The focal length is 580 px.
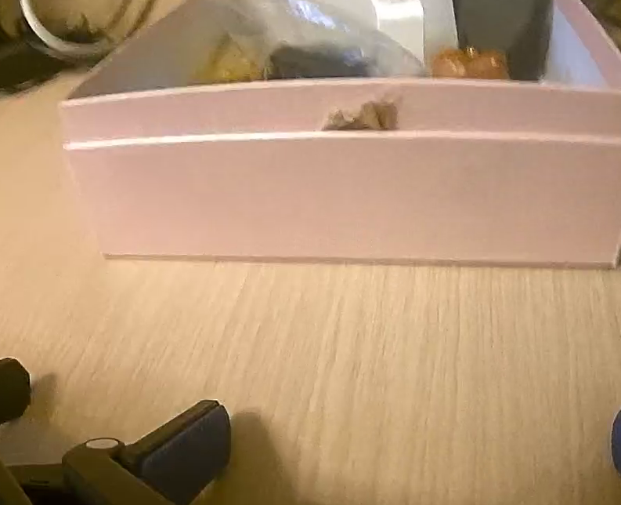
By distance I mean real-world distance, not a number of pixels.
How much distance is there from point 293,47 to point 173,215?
0.401 ft

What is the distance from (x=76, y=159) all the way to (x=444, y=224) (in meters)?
0.13

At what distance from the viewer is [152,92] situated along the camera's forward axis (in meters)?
0.17

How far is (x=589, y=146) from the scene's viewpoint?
6.12 inches

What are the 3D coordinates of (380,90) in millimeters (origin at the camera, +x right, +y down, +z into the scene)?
(19, -46, 161)

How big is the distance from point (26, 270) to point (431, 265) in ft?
0.54

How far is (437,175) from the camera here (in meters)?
0.17

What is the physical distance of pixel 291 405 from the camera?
160mm

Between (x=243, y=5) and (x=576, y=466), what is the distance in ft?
1.00

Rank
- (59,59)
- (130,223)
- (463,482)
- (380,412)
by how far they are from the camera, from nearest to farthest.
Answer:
(463,482) < (380,412) < (130,223) < (59,59)

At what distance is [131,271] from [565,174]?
15.7 cm

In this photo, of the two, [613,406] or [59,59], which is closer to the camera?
[613,406]

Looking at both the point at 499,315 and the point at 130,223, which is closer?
the point at 499,315

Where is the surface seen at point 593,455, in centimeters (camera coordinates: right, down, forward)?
(7.2, 5.4, 13.3)

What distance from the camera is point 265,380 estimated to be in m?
0.17

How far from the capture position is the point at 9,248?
23.9 cm

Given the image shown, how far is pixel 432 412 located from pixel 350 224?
6.8cm

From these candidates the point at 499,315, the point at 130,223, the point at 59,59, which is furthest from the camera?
the point at 59,59

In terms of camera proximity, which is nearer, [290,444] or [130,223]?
[290,444]

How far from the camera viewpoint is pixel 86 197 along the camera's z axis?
204mm

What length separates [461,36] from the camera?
0.930ft

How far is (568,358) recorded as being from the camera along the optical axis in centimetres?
15.8

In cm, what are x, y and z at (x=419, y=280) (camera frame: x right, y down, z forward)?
(3.6, 0.9, 19.2)
